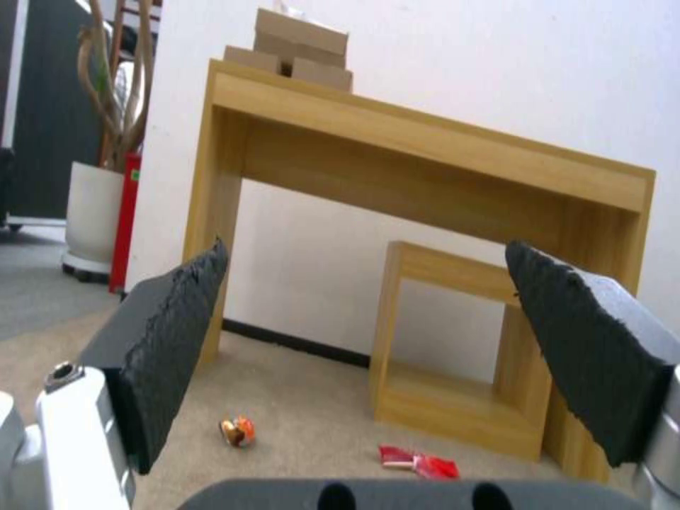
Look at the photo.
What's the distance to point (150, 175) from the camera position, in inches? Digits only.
64.9
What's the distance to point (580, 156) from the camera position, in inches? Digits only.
40.6
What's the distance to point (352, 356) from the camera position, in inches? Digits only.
64.2
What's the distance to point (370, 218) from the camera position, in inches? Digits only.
65.7
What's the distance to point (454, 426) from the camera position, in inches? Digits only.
45.9
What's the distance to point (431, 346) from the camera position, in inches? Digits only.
64.4
